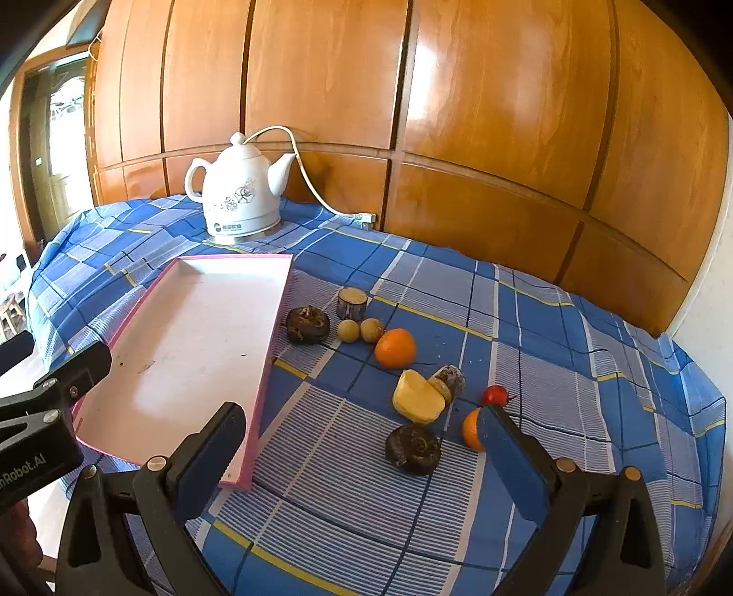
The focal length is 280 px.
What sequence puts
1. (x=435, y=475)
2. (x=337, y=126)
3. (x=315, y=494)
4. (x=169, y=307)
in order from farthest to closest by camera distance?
(x=337, y=126) > (x=169, y=307) > (x=435, y=475) > (x=315, y=494)

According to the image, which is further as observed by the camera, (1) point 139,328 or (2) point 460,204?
(2) point 460,204

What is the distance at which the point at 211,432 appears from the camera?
78 mm

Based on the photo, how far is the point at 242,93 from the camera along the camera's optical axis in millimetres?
460

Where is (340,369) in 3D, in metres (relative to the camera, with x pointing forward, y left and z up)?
(0.270, 0.019, -0.048)

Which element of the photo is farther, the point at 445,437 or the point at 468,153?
the point at 468,153

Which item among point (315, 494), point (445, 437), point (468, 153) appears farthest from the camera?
point (468, 153)

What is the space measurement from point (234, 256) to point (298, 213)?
26.4 centimetres

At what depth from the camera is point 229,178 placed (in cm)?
38.8

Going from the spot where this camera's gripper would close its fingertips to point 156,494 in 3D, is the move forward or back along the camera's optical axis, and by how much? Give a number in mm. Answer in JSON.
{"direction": "back", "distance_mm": 81}

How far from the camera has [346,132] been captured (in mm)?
461

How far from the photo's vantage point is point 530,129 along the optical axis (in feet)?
1.092

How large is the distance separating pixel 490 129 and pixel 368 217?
11.54 inches

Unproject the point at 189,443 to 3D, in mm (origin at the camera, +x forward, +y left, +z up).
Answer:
(71, 54, -39)

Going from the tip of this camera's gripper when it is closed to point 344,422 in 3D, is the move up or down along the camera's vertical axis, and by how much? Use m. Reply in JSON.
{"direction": "down", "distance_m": 0.049}

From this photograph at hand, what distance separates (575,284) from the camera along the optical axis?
0.454 meters

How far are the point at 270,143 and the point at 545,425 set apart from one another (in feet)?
2.326

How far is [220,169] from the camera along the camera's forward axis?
0.386 meters

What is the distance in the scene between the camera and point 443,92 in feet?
1.159

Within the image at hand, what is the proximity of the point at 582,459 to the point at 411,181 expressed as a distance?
0.514 m

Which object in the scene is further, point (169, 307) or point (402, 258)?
point (402, 258)

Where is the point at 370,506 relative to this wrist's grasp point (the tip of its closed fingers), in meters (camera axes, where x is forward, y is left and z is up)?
(0.040, -0.006, -0.096)

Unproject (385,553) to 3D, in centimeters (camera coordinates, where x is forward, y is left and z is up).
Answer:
(14.1, -1.7, -15.7)

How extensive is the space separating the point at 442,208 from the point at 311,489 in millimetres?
498

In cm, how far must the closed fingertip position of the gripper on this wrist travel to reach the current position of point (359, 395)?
12.4

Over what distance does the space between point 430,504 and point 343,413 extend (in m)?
0.106

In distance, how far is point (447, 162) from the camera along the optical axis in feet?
1.437
